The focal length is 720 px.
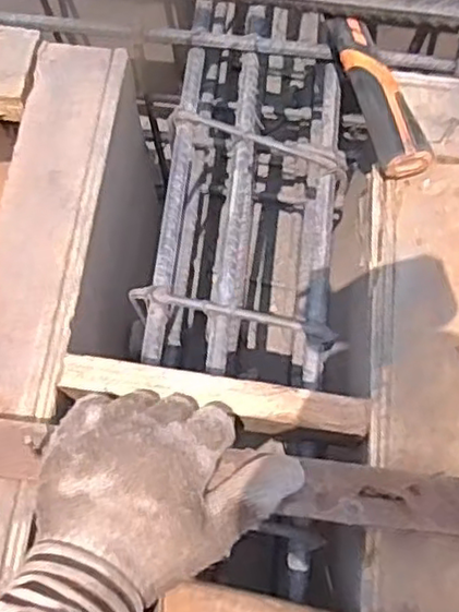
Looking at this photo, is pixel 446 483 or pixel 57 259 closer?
pixel 446 483

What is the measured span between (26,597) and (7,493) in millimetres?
87

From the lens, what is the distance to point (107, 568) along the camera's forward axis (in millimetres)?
386

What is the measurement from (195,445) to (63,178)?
224 millimetres

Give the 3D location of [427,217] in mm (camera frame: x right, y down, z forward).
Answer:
(140, -63, 509)

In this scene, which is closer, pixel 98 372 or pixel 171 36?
pixel 98 372

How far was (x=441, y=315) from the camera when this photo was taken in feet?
1.611

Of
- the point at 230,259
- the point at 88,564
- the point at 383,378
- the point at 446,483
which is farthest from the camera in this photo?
the point at 230,259

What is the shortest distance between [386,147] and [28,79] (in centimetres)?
27.5

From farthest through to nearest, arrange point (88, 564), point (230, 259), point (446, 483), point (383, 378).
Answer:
1. point (230, 259)
2. point (383, 378)
3. point (446, 483)
4. point (88, 564)

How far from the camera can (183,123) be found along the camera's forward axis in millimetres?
583

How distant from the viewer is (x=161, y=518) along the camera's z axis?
39.2 centimetres

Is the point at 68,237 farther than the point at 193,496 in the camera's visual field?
Yes

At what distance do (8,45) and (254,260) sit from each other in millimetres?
438

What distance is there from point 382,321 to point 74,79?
0.293 meters

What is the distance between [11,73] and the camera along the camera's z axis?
1.788ft

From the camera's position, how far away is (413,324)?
19.29 inches

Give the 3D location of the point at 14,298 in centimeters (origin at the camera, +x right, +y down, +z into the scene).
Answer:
(-14.6, -0.5, 48.5)

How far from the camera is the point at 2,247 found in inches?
19.48

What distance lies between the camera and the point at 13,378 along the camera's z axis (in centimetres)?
47.2

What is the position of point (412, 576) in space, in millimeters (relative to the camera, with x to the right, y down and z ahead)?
(108, 159, 445)

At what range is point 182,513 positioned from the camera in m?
0.393

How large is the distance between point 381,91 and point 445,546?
30.2 centimetres
